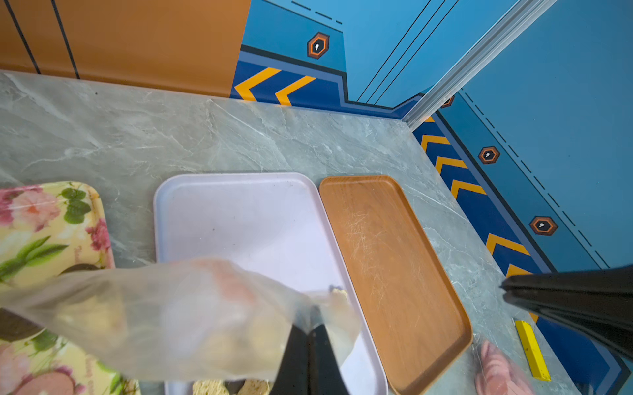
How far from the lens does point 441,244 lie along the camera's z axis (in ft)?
1.58

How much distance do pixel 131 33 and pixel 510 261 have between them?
888 mm

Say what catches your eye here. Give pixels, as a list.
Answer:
- film [189, 314]

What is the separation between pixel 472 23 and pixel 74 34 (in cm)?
71.8

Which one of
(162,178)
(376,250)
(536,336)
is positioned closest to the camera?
(162,178)

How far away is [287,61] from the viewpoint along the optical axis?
40.1 centimetres

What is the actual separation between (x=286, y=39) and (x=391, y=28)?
0.22 meters

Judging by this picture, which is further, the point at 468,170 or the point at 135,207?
the point at 468,170

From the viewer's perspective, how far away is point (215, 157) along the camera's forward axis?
1.043 ft

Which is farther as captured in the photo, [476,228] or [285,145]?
[476,228]

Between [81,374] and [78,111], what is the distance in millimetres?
257

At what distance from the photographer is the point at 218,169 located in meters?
0.31

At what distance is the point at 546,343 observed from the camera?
1.613ft

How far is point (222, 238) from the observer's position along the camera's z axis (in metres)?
0.27

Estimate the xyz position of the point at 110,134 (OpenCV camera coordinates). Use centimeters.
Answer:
(-23.7, -6.7, 26.4)

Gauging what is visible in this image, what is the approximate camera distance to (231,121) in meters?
0.36

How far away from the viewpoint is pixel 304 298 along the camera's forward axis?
0.310 feet

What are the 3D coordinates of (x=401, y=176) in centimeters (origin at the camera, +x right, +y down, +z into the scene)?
(22.0, -4.0, 53.3)
